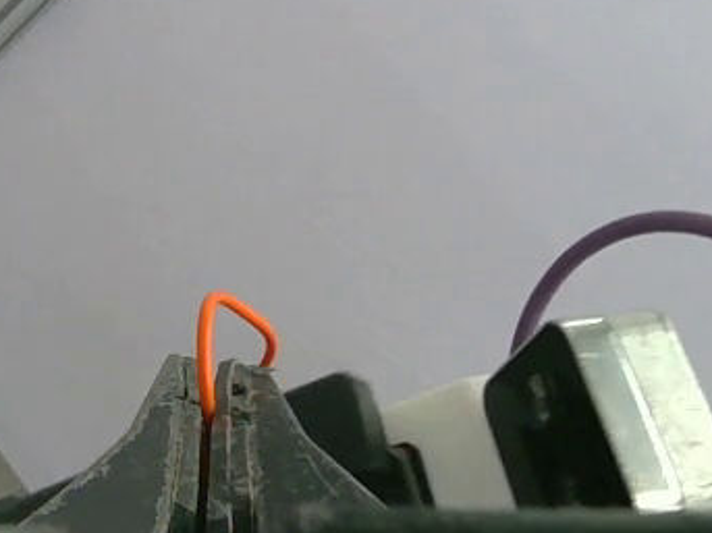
1. Camera-to-spot at pixel <111, 38> range? (in millimeters)
Around 803 mm.
2. Can you tell how far the spot at pixel <42, 401> is from the camera? (in millimeters)
Its depth is about 844 mm.
3. Check: the spot at pixel <111, 324> nearer than 460 mm to camera? (yes/no)
No.
4. Distance of the spot at pixel <416, 173> from the lens? (in millimeters)
About 780 mm.
5. Let me know the depth of the spot at pixel <121, 63>. (in millimeters)
I'd estimate 804 mm.
6. Need depth of the spot at pixel <326, 260> from the camera. (in millimeters)
Roughly 797 mm from the viewpoint.
